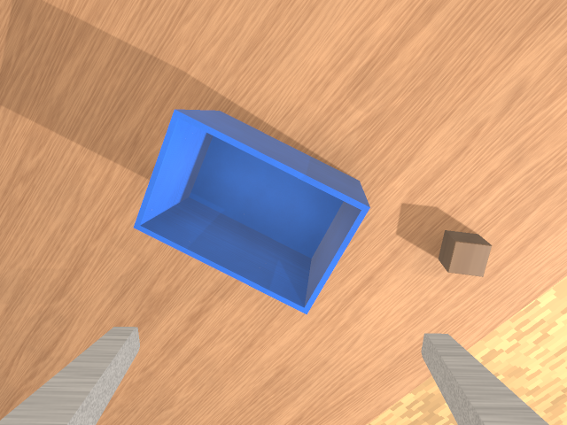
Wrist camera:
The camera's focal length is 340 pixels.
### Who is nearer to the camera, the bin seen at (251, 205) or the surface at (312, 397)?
bin seen at (251, 205)

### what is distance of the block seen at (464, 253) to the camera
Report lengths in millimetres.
251

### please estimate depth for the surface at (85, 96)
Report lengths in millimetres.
285

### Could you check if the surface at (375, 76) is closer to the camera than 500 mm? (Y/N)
Y

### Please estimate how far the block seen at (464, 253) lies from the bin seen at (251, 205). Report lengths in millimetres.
170

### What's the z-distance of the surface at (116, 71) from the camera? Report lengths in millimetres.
275

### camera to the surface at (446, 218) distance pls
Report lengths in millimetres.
271

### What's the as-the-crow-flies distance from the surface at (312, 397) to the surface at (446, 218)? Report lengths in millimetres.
218

